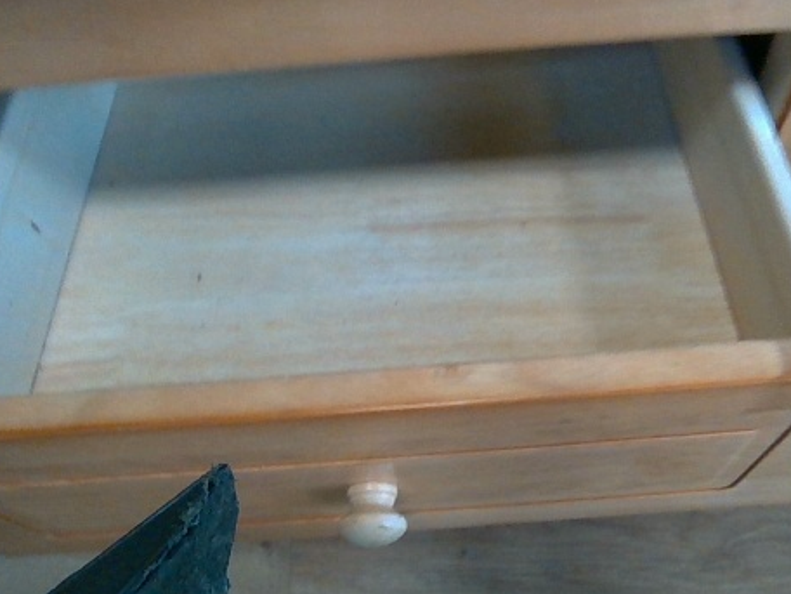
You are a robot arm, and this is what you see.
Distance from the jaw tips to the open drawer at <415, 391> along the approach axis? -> roughly 90 mm
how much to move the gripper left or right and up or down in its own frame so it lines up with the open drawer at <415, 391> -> left by 18 mm and down by 47 mm
